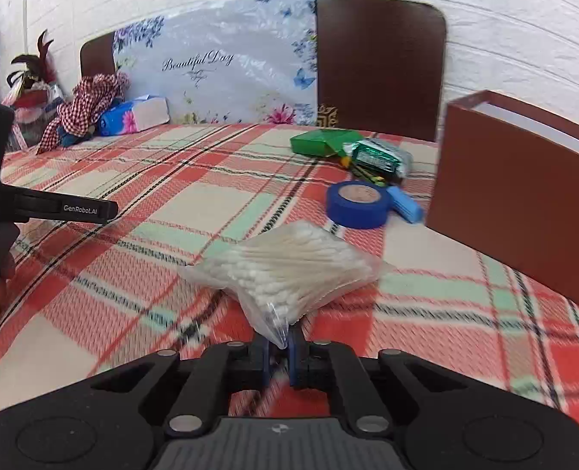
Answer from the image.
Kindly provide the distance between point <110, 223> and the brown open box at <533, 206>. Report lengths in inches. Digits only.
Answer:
13.4
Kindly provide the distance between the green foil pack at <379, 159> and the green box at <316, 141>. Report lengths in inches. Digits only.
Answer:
3.2
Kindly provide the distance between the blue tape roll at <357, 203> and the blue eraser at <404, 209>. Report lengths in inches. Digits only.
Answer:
1.7
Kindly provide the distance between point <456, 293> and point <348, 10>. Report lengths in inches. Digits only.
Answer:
17.9
